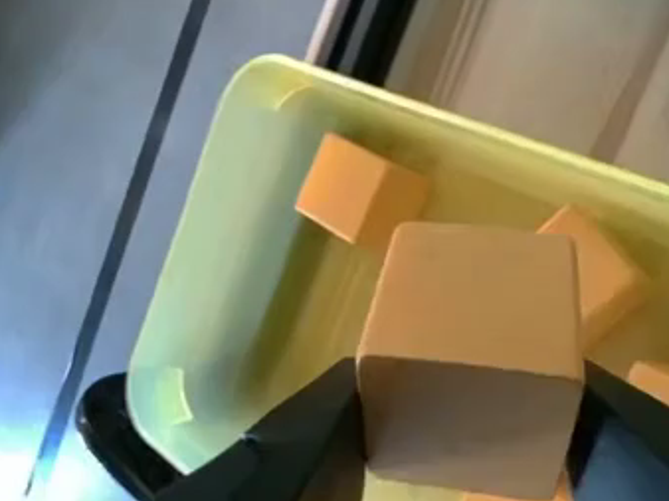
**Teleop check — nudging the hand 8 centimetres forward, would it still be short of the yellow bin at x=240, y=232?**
Yes.

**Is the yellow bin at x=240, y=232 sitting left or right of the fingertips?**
left

